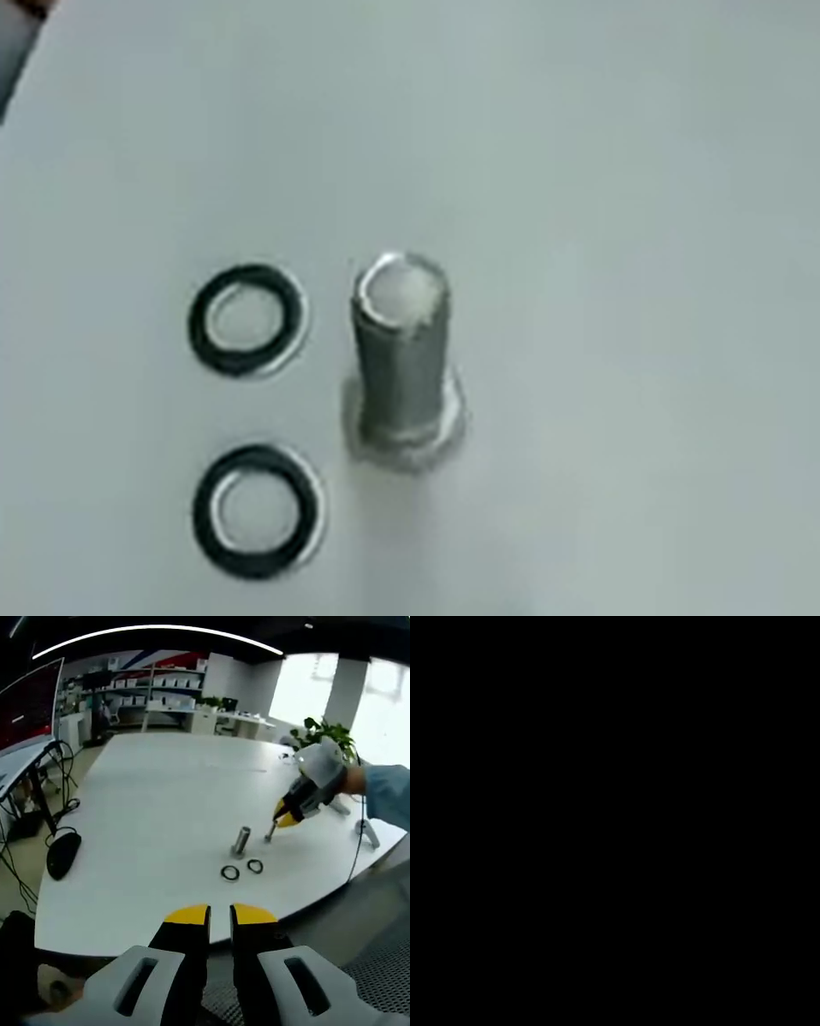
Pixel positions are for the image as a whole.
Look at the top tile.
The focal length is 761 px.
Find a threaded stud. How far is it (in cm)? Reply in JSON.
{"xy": [402, 356], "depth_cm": 14.8}
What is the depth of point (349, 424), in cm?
20.2
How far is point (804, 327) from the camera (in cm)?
23.4
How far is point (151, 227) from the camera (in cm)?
21.8
